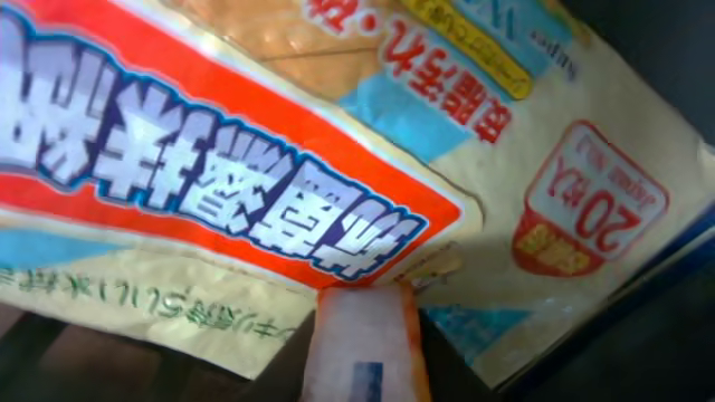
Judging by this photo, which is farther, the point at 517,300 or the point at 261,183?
the point at 517,300

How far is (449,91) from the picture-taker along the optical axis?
0.220ft

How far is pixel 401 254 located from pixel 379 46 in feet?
0.148

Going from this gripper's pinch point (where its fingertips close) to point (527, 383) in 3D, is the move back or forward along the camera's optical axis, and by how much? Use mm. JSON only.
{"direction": "forward", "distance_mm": 29}

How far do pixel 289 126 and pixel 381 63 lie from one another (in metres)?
0.019

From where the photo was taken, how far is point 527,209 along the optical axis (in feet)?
0.266

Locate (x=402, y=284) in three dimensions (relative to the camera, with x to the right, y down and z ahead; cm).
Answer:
(1.1, 2.1, 9.1)

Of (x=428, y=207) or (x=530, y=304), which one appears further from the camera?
(x=530, y=304)

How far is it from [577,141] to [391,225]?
43mm

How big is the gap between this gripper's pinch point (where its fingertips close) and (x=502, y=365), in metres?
0.052

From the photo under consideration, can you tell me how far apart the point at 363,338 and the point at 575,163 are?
0.059 m

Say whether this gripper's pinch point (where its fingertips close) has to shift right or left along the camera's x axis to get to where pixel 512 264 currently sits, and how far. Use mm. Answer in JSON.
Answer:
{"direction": "right", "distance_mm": 38}

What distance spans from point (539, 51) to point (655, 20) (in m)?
0.036

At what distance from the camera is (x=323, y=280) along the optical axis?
3.42 inches

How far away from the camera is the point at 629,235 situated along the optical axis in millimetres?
91

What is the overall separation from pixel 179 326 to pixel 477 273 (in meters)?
0.076

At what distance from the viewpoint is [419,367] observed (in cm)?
6.9

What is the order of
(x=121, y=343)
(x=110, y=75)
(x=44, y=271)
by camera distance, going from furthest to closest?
(x=121, y=343)
(x=44, y=271)
(x=110, y=75)

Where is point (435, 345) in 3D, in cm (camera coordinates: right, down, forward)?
(1.5, 2.8, 7.2)

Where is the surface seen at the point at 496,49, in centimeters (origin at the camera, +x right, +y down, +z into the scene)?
(2.5, -2.8, 6.6)

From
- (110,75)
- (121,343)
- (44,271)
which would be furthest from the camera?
(121,343)

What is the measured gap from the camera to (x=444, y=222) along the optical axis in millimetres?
79

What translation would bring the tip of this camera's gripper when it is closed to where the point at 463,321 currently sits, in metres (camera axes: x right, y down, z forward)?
(0.030, 0.000, 0.007)

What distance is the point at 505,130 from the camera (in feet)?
0.236

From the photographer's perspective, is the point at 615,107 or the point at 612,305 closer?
the point at 615,107

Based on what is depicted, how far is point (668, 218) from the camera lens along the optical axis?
3.56 inches

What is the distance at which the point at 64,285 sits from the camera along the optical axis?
78 millimetres
